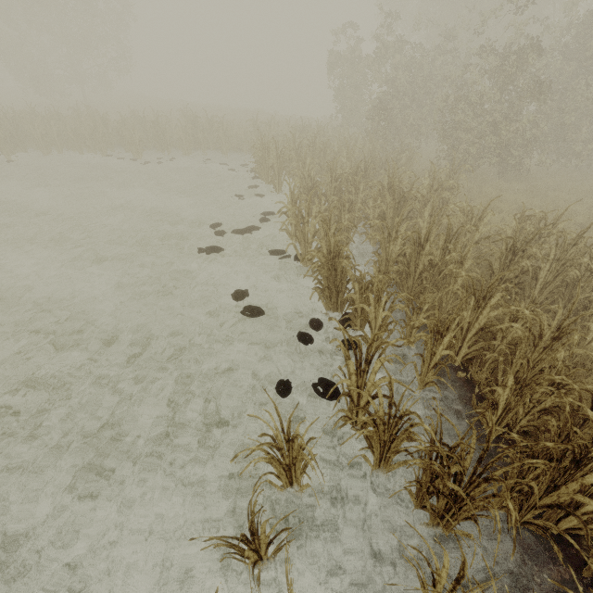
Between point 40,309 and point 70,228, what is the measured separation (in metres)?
4.09

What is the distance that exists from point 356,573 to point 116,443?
137 inches

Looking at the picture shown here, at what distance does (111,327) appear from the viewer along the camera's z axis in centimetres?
601

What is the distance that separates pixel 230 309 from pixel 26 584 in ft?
15.0

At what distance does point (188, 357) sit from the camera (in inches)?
215

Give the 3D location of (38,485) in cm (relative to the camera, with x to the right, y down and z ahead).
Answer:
(-330, 241, 379)

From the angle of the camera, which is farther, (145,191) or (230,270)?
(145,191)

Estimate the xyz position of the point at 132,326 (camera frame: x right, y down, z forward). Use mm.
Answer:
(-3356, 615, 6051)

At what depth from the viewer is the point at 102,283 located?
23.5ft

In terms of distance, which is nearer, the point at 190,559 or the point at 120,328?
the point at 190,559

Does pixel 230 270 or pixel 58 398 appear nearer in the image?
pixel 58 398

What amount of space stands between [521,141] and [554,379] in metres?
13.0

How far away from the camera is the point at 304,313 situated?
6.34m

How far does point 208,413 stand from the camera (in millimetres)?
4609

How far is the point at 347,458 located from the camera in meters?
3.97

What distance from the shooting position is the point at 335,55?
16688mm

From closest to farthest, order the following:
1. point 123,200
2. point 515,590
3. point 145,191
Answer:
point 515,590, point 123,200, point 145,191

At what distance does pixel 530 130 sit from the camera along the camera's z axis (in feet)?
39.1

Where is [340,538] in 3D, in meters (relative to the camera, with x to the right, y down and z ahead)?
(0.49, 2.68, 3.29)

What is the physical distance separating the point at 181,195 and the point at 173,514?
11.0 meters

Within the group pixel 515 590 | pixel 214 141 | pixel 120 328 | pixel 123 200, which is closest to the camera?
pixel 515 590

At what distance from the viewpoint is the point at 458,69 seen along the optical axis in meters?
14.4
